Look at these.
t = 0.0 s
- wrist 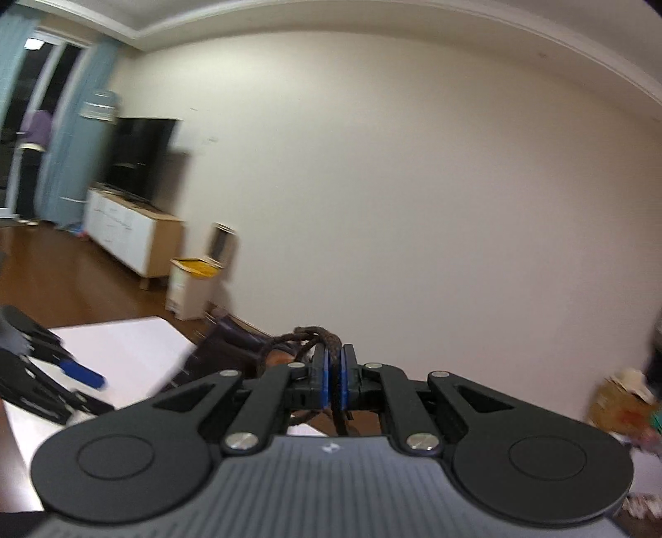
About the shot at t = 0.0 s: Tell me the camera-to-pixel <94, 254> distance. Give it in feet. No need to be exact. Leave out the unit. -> 8
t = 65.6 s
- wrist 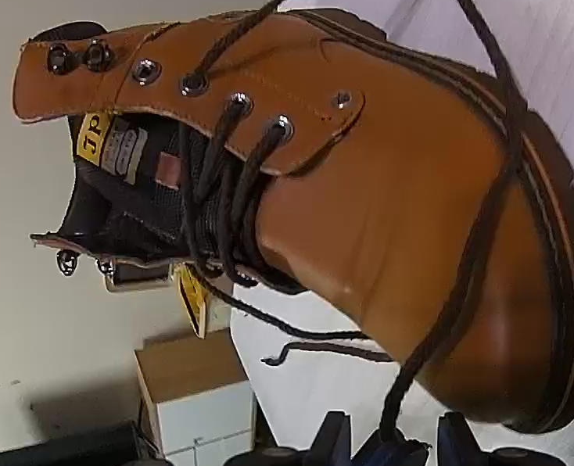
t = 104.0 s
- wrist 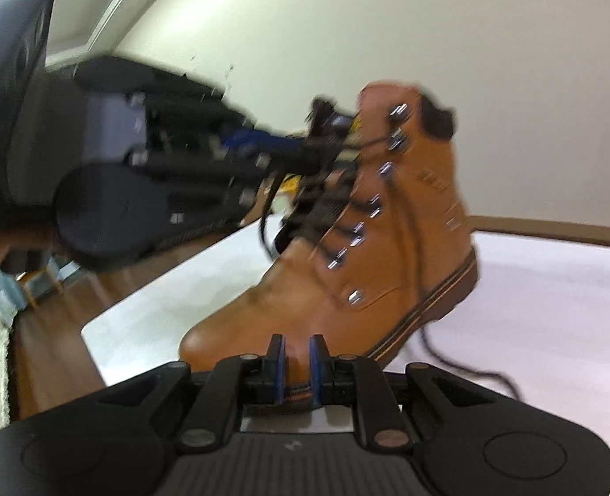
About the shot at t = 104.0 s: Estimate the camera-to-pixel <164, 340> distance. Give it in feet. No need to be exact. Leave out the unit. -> 1
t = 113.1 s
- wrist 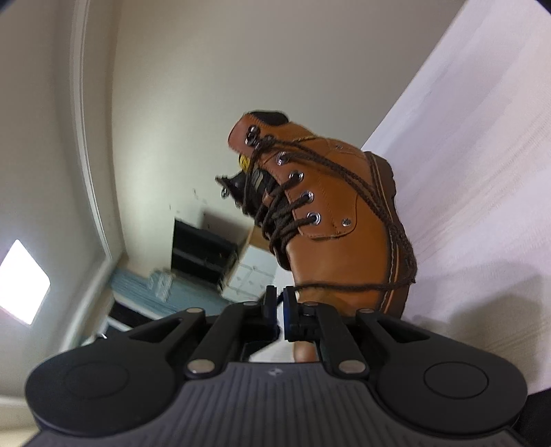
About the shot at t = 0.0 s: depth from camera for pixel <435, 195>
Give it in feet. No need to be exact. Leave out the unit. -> 5
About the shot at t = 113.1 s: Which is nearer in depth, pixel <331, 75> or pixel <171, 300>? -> pixel <331, 75>
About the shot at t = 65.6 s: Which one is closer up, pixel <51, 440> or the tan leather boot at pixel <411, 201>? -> tan leather boot at pixel <411, 201>
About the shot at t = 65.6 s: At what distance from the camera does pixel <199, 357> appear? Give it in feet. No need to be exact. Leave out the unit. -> 8
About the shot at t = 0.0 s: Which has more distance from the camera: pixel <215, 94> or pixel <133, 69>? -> pixel <133, 69>
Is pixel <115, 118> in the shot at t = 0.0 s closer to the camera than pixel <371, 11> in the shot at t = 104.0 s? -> Nope
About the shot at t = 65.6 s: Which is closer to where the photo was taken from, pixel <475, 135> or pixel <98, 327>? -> pixel <475, 135>
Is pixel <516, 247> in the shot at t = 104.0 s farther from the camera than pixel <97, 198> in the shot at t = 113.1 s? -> Nope
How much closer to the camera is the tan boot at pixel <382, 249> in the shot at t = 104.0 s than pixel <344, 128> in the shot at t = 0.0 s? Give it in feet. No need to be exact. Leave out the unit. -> 5
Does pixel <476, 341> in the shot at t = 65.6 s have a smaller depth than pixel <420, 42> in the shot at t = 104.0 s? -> Yep
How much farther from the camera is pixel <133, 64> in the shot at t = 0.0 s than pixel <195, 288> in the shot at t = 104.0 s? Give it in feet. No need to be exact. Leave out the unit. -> 7
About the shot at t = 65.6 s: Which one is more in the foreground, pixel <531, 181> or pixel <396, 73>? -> pixel <531, 181>
